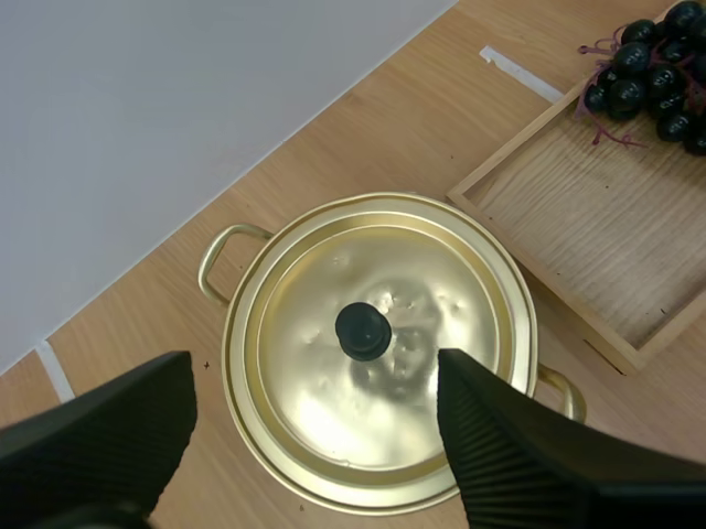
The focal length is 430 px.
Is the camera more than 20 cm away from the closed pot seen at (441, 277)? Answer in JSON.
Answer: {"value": true}
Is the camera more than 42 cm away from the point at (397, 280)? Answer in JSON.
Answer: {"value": false}
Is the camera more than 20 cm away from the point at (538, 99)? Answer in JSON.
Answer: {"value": true}
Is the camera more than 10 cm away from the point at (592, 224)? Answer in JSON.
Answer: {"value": true}
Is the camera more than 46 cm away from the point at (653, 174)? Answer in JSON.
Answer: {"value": false}
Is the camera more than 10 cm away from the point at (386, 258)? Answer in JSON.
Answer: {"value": true}
